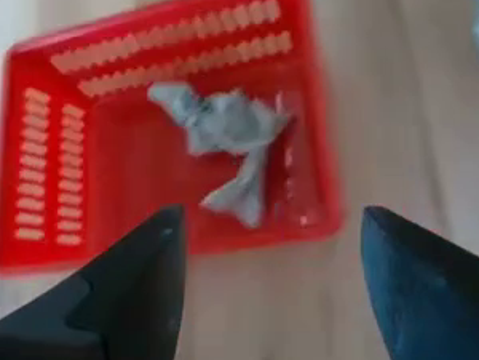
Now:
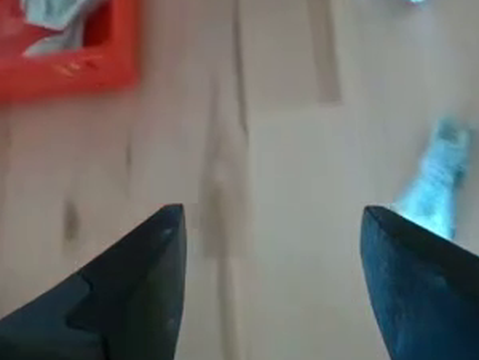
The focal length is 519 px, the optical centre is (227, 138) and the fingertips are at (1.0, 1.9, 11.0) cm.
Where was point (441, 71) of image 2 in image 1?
out of view
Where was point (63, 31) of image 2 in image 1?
[239, 175]
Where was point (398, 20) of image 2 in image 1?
out of view
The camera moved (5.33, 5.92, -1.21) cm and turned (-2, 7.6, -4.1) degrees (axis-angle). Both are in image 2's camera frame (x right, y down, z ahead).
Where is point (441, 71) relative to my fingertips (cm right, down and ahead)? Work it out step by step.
Match in image 1: out of view, so can't triangulate
Estimated depth ≈ 22.5 cm
Right of the camera = (x - centre x) × depth / focal length = (441 - 227) × 22.5 / 519 = 9.3 cm
Down from the camera = (y - centre y) × depth / focal length = (71 - 138) × 22.5 / 519 = -2.9 cm
Offset = (right, down, depth) - fingertips = (9.3, -2.9, 22.5) - (1.0, 1.9, 11.0) = (8.3, -4.8, 11.5) cm
Would closing now pinch that exact spot? no
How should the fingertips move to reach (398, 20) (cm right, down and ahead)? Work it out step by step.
Match in image 1: out of view, so can't triangulate
Estimated depth ≈ 23.5 cm
Right of the camera = (x - centre x) × depth / focal length = (398 - 227) × 23.5 / 519 = 7.7 cm
Down from the camera = (y - centre y) × depth / focal length = (20 - 138) × 23.5 / 519 = -5.3 cm
Offset = (right, down, depth) - fingertips = (7.7, -5.3, 23.5) - (1.0, 1.9, 11.0) = (6.7, -7.2, 12.5) cm
Would closing now pinch that exact spot? no
